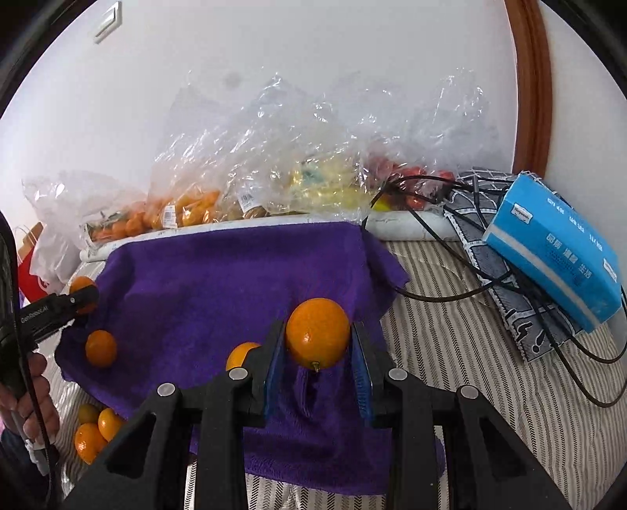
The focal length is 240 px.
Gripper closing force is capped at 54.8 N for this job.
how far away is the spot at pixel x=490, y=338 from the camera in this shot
0.152 m
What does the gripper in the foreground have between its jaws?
An orange fruit
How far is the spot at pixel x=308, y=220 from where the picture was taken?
0.241 m
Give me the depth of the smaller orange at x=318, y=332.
0.103 m
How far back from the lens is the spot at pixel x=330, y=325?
0.106 m
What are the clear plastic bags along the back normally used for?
Holding and carrying produce
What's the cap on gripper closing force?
54.8 N
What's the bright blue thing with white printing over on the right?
It's a blue package with white printing on it.
